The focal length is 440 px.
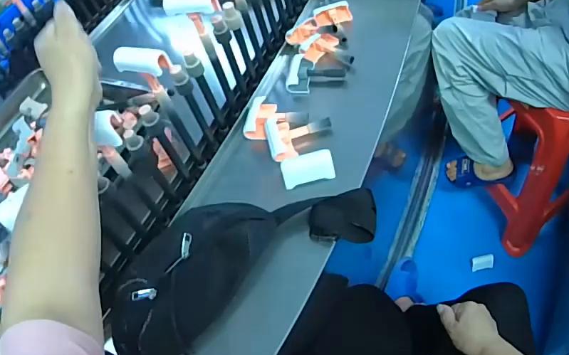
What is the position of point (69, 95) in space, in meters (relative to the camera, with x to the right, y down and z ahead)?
(-0.199, -0.075, 0.367)

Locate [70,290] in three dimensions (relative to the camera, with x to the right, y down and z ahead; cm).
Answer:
(-16.4, 9.6, 31.3)

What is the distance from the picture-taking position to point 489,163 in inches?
47.37

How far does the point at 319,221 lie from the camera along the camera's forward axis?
596 mm

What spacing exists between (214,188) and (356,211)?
0.758ft

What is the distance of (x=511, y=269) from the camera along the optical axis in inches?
48.55

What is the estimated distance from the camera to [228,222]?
57.7 cm

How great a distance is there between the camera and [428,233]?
141.9 centimetres

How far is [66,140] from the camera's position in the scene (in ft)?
1.172

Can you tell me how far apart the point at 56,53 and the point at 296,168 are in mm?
381

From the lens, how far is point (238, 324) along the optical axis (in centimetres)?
55.6

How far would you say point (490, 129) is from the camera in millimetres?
1127

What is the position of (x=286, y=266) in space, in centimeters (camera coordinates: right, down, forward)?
(0.6, 12.0, 59.5)

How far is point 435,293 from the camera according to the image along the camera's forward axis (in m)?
1.232
